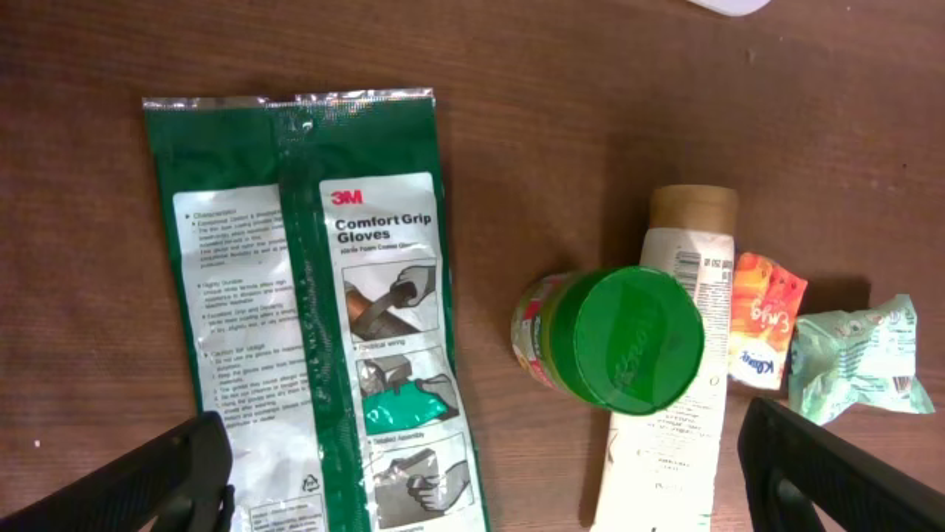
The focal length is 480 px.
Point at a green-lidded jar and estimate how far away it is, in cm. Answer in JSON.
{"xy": [609, 337], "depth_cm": 20.7}
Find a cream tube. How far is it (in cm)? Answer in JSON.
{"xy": [657, 488], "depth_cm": 27.4}
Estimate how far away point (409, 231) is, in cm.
25.9
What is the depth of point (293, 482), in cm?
23.8
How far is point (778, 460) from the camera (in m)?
0.080
